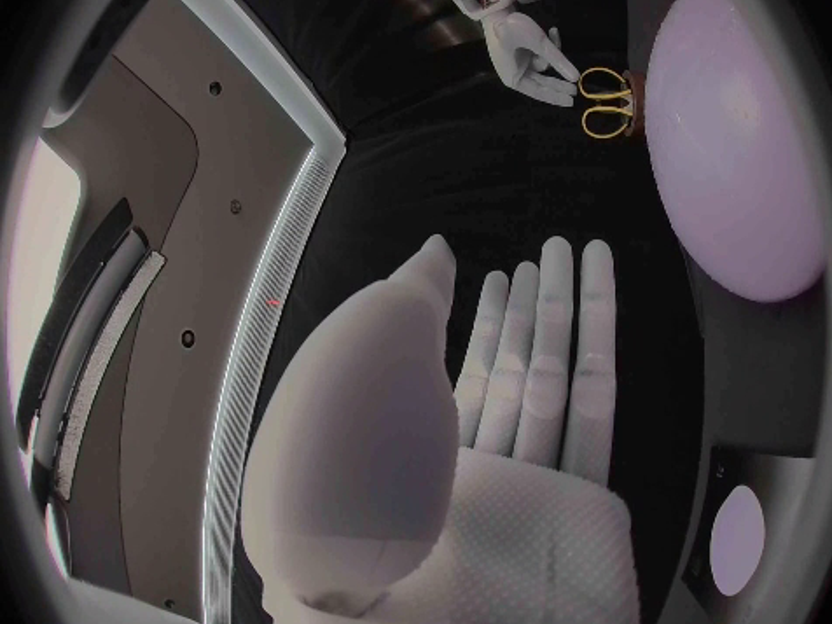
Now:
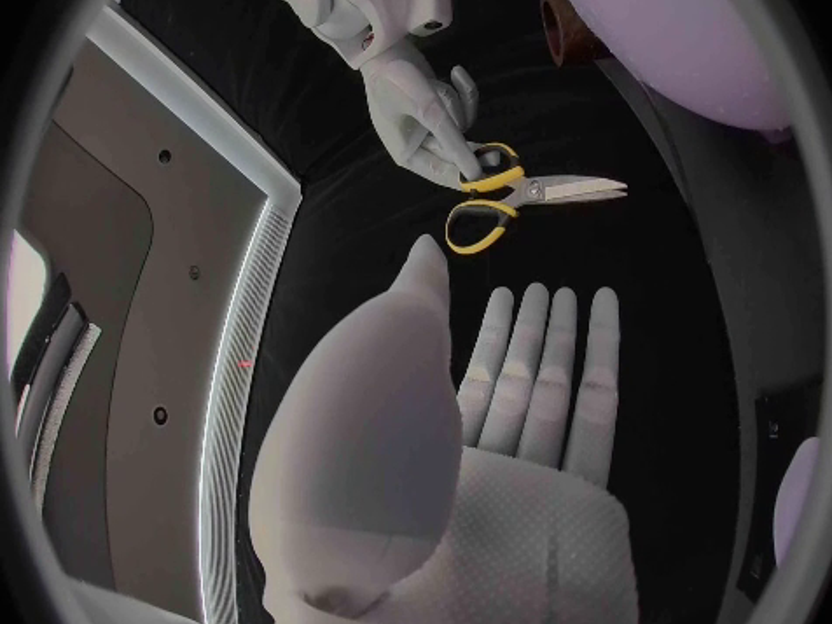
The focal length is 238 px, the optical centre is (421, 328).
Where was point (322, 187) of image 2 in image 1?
[368, 146]
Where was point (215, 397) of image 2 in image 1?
[243, 329]
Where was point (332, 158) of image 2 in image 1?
[382, 119]
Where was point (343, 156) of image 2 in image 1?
[393, 120]
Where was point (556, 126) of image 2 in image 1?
[605, 154]
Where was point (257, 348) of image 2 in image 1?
[288, 290]
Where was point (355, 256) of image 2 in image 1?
[398, 224]
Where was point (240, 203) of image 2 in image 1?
[285, 146]
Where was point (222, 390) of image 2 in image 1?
[250, 324]
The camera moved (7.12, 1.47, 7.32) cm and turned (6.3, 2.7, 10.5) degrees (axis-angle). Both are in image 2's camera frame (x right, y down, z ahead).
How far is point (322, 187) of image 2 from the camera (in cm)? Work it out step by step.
Match in image 1: (368, 146)
Lens distortion: too large to triangulate
Estimated depth ≈ 132.5 cm
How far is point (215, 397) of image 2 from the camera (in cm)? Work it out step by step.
Match in image 1: (243, 329)
Lens distortion: too large to triangulate
Estimated depth ≈ 90.0 cm
